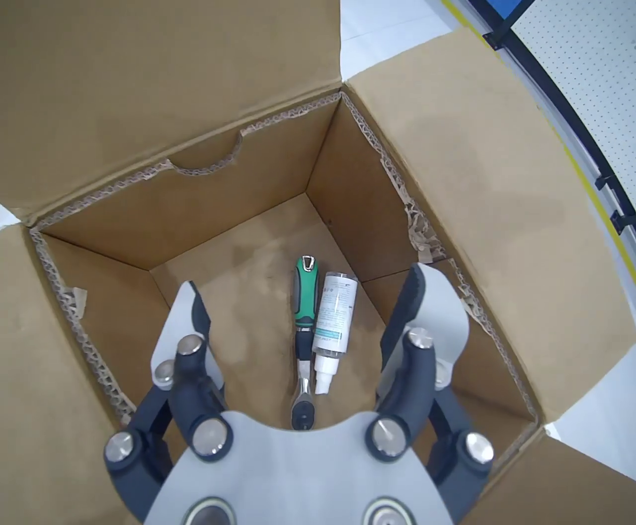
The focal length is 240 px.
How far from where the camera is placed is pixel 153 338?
0.199 metres

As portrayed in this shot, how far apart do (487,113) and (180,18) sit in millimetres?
217

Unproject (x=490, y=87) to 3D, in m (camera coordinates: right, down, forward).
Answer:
(0.147, -0.141, 0.181)

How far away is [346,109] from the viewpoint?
18.7 cm

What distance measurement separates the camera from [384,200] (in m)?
0.201

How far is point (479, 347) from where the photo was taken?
0.618ft

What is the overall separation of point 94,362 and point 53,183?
4.21 inches

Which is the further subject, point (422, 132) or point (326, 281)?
point (326, 281)

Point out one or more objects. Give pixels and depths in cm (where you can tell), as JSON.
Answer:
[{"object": "clear spray bottle", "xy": [335, 317]}, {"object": "green-handled ratchet wrench", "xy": [304, 317], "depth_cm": 28.0}]

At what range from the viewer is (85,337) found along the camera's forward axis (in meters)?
0.131

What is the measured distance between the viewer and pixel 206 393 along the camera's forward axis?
0.070 m

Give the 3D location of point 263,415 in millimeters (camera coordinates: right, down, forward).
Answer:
(-54, 178, 275)

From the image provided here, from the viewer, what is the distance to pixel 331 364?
0.868 ft

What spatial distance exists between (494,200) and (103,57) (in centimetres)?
25.3

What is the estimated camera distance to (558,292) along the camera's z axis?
175mm

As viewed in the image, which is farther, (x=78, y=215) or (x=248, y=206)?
(x=248, y=206)

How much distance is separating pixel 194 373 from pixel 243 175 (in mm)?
180
